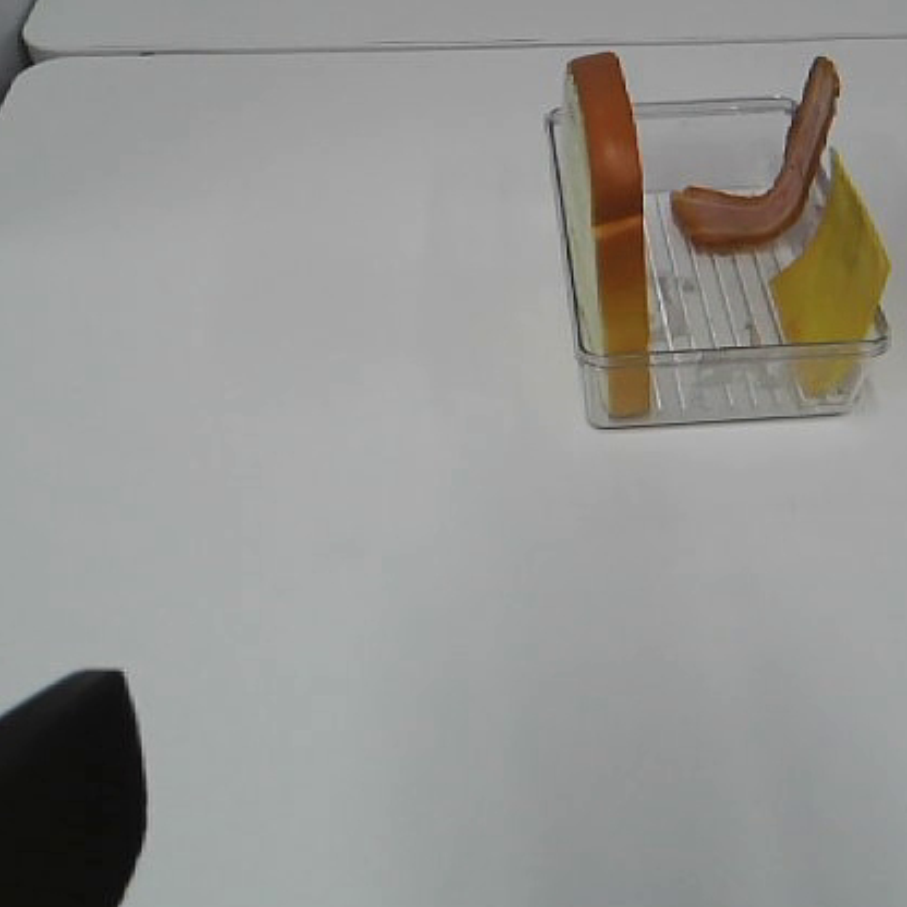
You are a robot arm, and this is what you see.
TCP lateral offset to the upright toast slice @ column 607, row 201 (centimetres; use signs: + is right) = 2
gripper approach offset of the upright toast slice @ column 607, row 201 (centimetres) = 32
